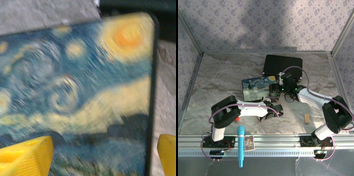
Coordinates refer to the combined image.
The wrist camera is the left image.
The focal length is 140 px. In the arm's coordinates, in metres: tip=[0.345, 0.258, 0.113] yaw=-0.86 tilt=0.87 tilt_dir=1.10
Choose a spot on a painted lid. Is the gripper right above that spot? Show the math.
Painted lid: at (71, 91)
Where the gripper would land: (112, 141)
Gap right in the picture ~ -0.036 m
Gap up in the picture ~ 0.043 m
Picture right, in the arm's axes = (cos(yaw), sin(yaw)) = (cos(-0.86), sin(-0.86)) = (0.652, -0.758)
Picture up, in the arm's axes = (-sin(yaw), cos(yaw)) = (0.758, 0.652)
Move = gap right * picture right + gap up * picture up = -0.036 * (0.652, -0.758) + 0.043 * (0.758, 0.652) = (0.009, 0.055) m
Goal = tip + move = (0.345, 0.258) + (0.009, 0.055) = (0.354, 0.313) m
Distance to move = sqrt(0.009**2 + 0.055**2) = 0.056 m
Lined up (within 0.02 m)? 0.056 >= 0.02, so no
